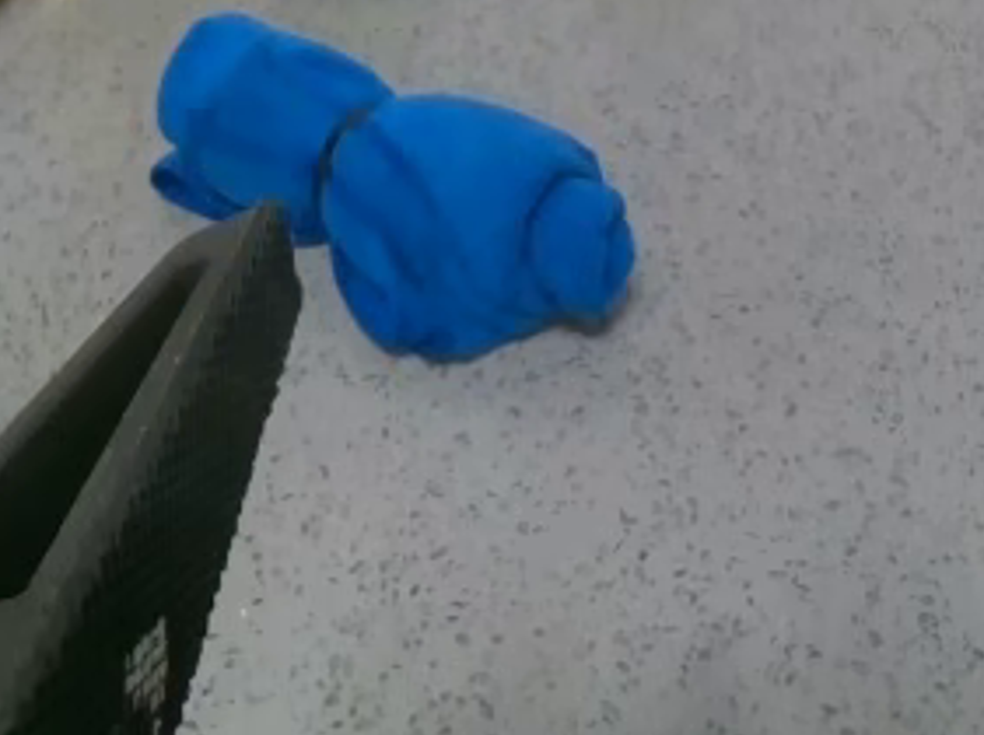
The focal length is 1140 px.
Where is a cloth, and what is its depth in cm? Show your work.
Position in the image: (467, 215)
Edge pixels: (349, 305), (423, 97)
Span in the image = sqrt((423 - 349)^2 + (305 - 97)^2) = 221 px
Physical span: about 6.9 cm
Depth = focal length * physical span / span in the image = 1140 * 6.9 / 221 = 35.6 cm
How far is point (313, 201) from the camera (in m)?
0.360
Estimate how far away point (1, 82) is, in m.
0.449
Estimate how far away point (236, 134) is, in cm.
35.9
